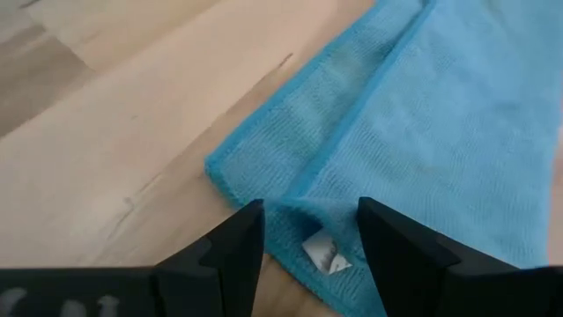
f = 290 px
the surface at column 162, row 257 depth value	10.1 cm
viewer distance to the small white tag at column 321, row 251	11.6 cm
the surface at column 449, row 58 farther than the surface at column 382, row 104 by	3.1 cm
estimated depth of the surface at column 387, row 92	15.5 cm
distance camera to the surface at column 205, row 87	13.0 cm
